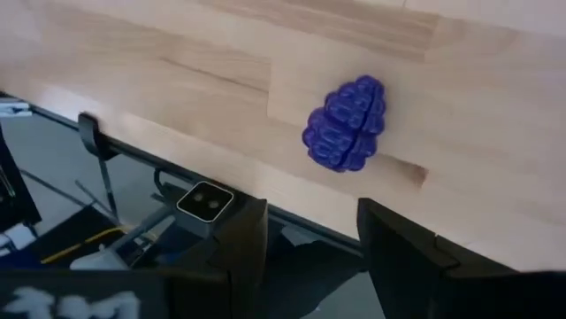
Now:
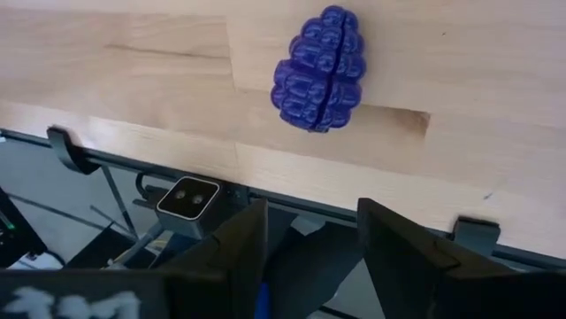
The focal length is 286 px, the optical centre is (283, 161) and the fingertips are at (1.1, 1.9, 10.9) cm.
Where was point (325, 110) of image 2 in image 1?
[347, 157]
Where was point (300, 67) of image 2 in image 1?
[332, 119]
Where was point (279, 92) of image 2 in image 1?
[310, 133]
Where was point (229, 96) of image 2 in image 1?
[260, 121]
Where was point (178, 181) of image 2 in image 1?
[196, 184]
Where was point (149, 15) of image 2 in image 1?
[203, 43]
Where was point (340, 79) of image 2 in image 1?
[363, 134]
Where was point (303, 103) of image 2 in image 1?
[330, 148]
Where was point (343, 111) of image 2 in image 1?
[361, 158]
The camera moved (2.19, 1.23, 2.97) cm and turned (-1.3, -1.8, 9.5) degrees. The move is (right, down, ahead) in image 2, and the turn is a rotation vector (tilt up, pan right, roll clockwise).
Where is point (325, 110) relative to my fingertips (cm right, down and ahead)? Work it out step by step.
Same point in image 1: (347, 157)
Lens distortion: small
With the camera's turn undone = (347, 157) rotated by (1.3, 1.8, -9.5) degrees = (354, 139)
Parallax in x = 354 - 325 = 29 px
Pixels from centre = 354 - 283 = 71 px
Depth = (focal length × move right - pixels from centre × move ahead) / parallax = (286 × 2.19 - 71 × 2.97) / 29 = (626.34 - 210.87) / 29 = 415.47 / 29 = 14.3 cm
Right of the camera = (x - centre x) × depth / focal length = (325 - 283) × 14.3 / 286 = 2.1 cm
Down from the camera = (y - centre y) × depth / focal length = (110 - 161) × 14.3 / 286 = -2.6 cm
From the fingertips = (right, down, depth) - fingertips = (2.1, -2.6, 14.3) - (1.1, 1.9, 10.9) = (1.0, -4.5, 3.4) cm
Between the fingers? no
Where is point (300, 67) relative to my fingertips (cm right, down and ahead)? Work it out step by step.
Same point in image 1: (332, 119)
Lens distortion: small
With the camera's turn undone = (332, 119) rotated by (1.3, 1.8, -9.5) degrees = (333, 104)
Parallax in y = 104 - 67 = 37 px
Pixels from centre = 104 - 161 = -57 px
Depth = (focal length × move down - pixels from centre × move ahead) / parallax = (286 × 1.23 - (-57) × 2.97) / 37 = (351.78 - (-169.29)) / 37 = 521.07 / 37 = 14.1 cm
Right of the camera = (x - centre x) × depth / focal length = (300 - 283) × 14.1 / 286 = 0.8 cm
Down from the camera = (y - centre y) × depth / focal length = (67 - 161) × 14.1 / 286 = -4.6 cm
From the fingertips = (right, down, depth) - fingertips = (0.8, -4.6, 14.1) - (1.1, 1.9, 10.9) = (-0.3, -6.5, 3.2) cm
Between the fingers? no
